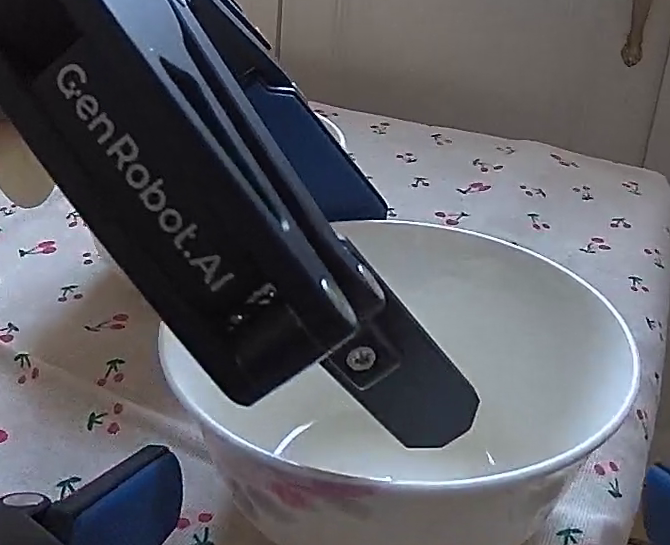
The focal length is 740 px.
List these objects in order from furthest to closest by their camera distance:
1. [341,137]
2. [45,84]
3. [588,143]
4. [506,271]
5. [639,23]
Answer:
[588,143] → [639,23] → [341,137] → [506,271] → [45,84]

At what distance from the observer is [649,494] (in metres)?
0.114

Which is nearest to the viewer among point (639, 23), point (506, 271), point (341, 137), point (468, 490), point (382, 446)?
point (468, 490)

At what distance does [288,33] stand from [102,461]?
1.989 feet

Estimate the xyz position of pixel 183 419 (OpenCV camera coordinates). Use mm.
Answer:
(-46, 44, 218)

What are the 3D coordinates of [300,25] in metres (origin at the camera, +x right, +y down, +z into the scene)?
(-0.038, -0.248, 0.723)

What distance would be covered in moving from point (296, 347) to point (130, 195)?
0.030m

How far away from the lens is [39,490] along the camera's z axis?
192 mm

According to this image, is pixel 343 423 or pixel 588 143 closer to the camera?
pixel 343 423

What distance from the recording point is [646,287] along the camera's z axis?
11.59 inches

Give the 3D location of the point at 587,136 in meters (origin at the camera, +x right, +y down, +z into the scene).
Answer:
(0.229, -0.126, 0.648)

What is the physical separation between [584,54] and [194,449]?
0.542 meters

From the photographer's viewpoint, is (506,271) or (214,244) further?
(506,271)

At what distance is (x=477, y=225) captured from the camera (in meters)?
0.340

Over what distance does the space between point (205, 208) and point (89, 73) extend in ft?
0.075

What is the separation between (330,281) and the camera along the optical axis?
105mm

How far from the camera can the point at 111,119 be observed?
0.089 meters

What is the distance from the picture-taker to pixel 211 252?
3.78 inches

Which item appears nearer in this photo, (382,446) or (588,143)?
(382,446)

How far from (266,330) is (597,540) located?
0.422 ft

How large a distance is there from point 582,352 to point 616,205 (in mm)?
221

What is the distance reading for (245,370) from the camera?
0.102m

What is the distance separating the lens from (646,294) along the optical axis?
0.291 m
